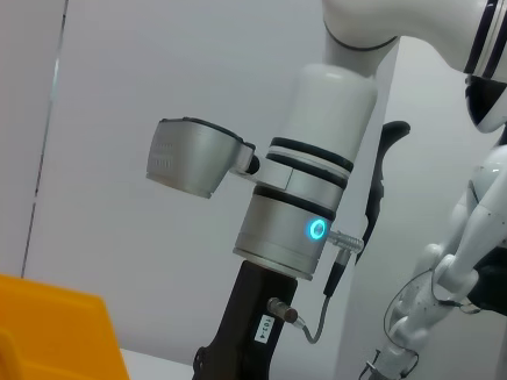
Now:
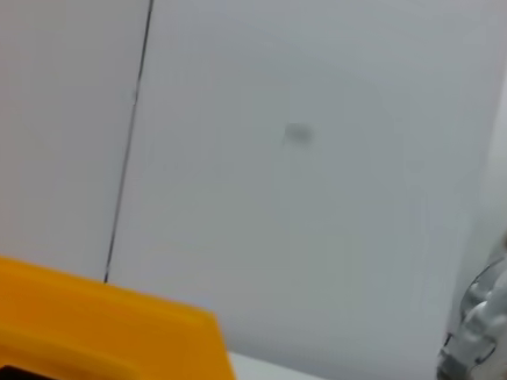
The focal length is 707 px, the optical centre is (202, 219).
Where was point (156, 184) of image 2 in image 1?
[69, 192]
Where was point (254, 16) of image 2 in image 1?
[160, 33]
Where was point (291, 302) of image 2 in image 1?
[199, 304]
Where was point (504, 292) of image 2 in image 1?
[423, 306]
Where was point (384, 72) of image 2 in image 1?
[281, 86]
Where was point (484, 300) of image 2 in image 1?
[406, 315]
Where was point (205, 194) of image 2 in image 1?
[116, 201]
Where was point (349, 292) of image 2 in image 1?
hidden
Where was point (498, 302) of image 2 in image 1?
[418, 316]
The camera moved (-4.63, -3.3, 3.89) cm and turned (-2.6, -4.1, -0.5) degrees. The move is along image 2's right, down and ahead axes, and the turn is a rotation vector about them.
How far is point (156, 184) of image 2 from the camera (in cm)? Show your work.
Same point in image 1: (69, 192)
Lens distortion: small
Without the rotation = (69, 192) rotated by (2.6, 4.1, 0.5) degrees = (121, 159)
Parallax in x = 121 - 156 = -35 px
Pixels from centre = 121 - 202 = -81 px
Depth = (focal length · move right - pixels from centre · move ahead) / parallax = (707 · (-4.63) - (-81) · 3.89) / (-35) = (-3273.41 - (-315.09)) / (-35) = -2958.32 / (-35) = 84.5 cm
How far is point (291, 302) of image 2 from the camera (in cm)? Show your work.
Same point in image 1: (199, 304)
Lens distortion: small
Without the rotation = (199, 304) rotated by (2.6, 4.1, 0.5) degrees = (249, 272)
Parallax in x = 249 - 291 = -42 px
Pixels from centre = 249 - 202 = 47 px
Depth = (focal length · move right - pixels from centre · move ahead) / parallax = (707 · (-4.63) - 47 · 3.89) / (-42) = (-3273.41 - 182.83) / (-42) = -3456.24 / (-42) = 82.3 cm
